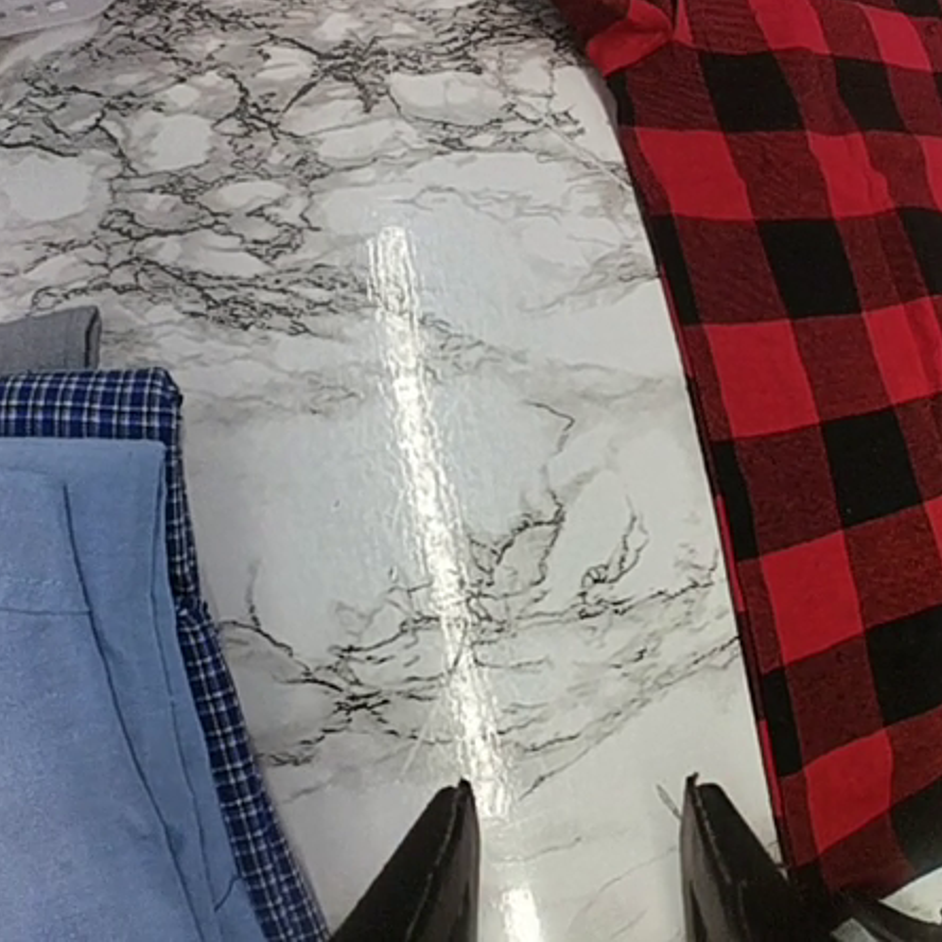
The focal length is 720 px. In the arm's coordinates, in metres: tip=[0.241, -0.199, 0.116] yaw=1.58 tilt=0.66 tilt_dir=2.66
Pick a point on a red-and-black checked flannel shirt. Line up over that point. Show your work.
Red-and-black checked flannel shirt: at (892, 134)
Spot straight below the gripper: (448, 686)
Gap right in the picture ≈ 0.194 m
Gap up in the picture ≈ 0.219 m
Picture right, in the arm's axes = (cos(yaw), sin(yaw)) = (cos(1.58), sin(1.58)) = (-0.009, 1.000)
Picture up, in the arm's axes = (-sin(yaw), cos(yaw)) = (-1.000, -0.009)
Move = gap right · picture right + gap up · picture up = 0.194 · (-0.009, 1.000) + 0.219 · (-1.000, -0.009) = (-0.221, 0.192) m
New position = tip + move = (0.241, -0.199) + (-0.221, 0.192) = (0.020, -0.007) m
Distance to move = √((-0.221)² + 0.192²) = 0.293 m
Lined up before the move (within 0.02 m)? 0.293 ≥ 0.02, so no
